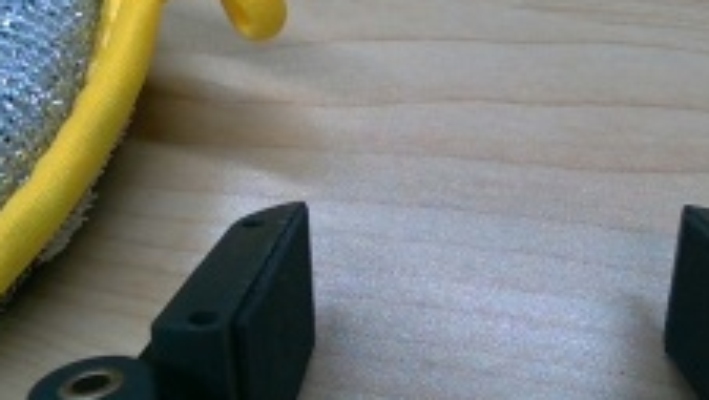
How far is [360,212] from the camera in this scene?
123 millimetres

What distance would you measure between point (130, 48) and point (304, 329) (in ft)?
0.18

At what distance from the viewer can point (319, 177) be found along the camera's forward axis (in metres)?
0.13

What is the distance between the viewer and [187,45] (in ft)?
0.48

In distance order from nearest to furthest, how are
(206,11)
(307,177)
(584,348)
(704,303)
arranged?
(704,303), (584,348), (307,177), (206,11)

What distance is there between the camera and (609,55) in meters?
0.14

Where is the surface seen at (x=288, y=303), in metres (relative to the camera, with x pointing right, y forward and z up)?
(-0.008, 0.085, -0.013)

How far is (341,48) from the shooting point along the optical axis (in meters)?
0.14

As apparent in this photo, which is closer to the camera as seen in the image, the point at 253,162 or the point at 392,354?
the point at 392,354

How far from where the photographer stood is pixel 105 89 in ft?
0.36

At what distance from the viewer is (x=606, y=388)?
10.2 centimetres

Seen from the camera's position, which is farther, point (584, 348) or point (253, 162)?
point (253, 162)

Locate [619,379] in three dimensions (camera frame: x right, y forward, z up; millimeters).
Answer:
(42, 103, -28)

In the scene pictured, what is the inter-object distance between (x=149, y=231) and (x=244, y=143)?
2.3 centimetres

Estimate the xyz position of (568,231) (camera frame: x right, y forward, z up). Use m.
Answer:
(0.038, 0.116, -0.006)

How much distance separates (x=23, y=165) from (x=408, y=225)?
0.06 meters

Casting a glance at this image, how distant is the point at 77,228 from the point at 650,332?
0.10 m

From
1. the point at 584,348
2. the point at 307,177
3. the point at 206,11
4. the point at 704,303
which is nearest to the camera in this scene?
the point at 704,303

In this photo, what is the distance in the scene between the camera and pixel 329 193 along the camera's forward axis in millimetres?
125

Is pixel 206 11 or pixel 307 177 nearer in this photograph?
pixel 307 177

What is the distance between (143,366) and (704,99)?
4.42 inches

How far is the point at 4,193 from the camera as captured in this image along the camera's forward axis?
0.10 m
